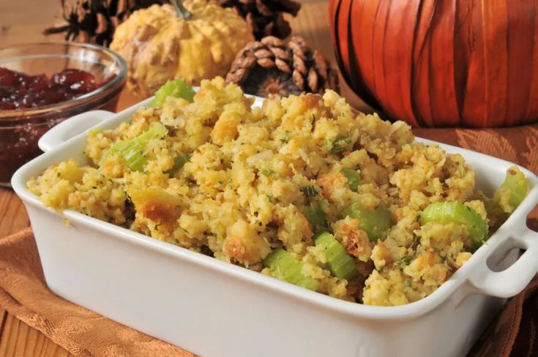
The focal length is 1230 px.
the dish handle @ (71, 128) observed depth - 52 cm
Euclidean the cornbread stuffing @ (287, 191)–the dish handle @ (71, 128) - 13 cm
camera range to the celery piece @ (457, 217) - 43 cm
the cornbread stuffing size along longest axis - 17 cm
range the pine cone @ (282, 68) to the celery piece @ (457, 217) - 21 cm
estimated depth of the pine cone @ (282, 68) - 62 cm
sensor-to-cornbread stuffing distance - 43 cm
